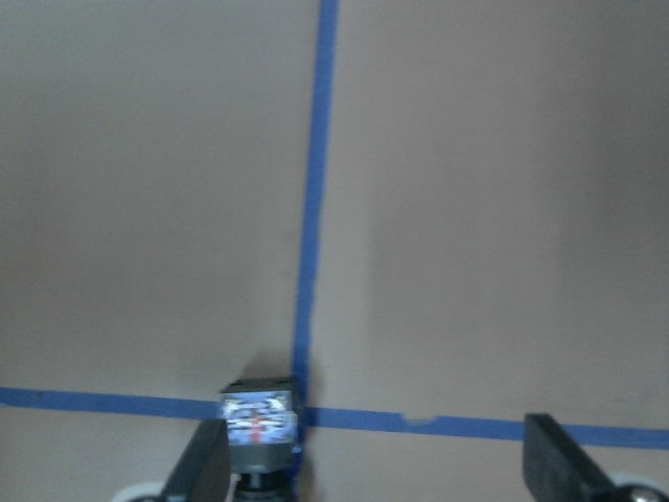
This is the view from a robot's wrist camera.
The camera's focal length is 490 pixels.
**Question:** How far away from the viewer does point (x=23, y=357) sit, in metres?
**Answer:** Estimated at 0.281 metres.

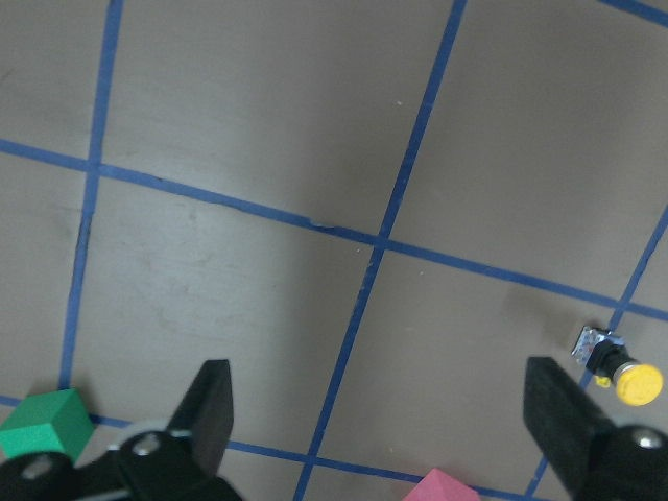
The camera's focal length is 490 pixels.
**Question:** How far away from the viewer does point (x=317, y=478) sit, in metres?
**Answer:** Estimated at 0.503 metres.

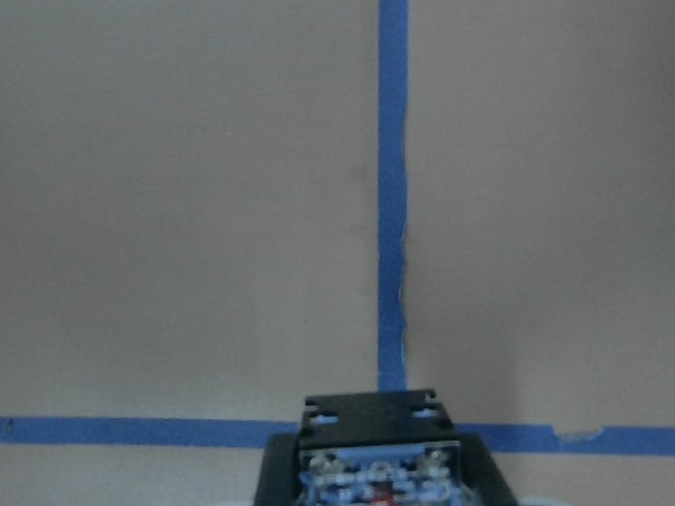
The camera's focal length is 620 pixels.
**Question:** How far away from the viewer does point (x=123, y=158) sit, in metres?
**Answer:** Estimated at 0.219 metres.

